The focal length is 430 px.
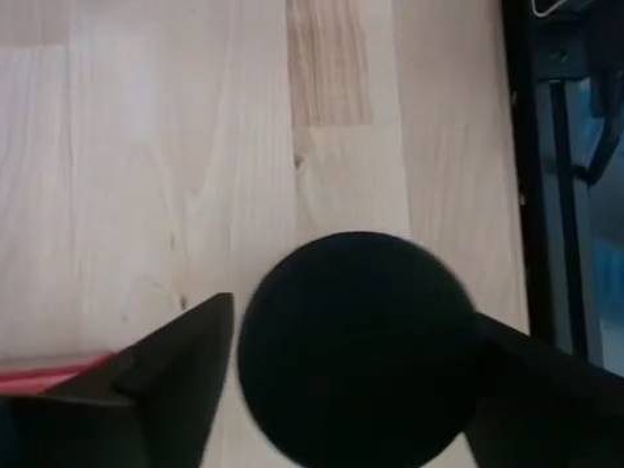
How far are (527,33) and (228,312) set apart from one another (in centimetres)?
17.7

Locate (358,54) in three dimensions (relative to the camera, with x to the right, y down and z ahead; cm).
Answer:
(2.0, -7.8, 18.6)

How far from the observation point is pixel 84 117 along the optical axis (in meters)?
0.174

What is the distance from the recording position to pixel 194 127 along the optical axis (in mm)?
178

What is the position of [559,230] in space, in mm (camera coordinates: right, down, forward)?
(106, -2, 188)

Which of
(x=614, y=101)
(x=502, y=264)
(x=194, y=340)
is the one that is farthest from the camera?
(x=502, y=264)

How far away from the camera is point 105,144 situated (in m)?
0.174

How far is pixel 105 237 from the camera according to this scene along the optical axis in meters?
0.172

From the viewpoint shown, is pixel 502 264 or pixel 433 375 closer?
pixel 433 375

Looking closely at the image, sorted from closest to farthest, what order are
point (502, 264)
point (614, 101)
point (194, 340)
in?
1. point (194, 340)
2. point (614, 101)
3. point (502, 264)

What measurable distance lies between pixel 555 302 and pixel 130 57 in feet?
0.689

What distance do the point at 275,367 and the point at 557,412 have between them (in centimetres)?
4.4

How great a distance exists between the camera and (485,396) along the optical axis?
0.080m

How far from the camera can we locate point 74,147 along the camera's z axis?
0.173 metres

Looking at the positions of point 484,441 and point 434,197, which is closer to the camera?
point 484,441

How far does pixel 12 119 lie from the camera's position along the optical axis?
0.564 feet

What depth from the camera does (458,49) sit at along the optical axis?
0.623 feet

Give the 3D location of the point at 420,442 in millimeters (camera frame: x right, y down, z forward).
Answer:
(19, 38, 77)

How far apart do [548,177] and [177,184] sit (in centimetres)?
15.8

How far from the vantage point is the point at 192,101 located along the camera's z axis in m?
0.178

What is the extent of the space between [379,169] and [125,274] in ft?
0.379

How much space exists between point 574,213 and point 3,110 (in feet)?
0.811

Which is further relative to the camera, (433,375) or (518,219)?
(518,219)
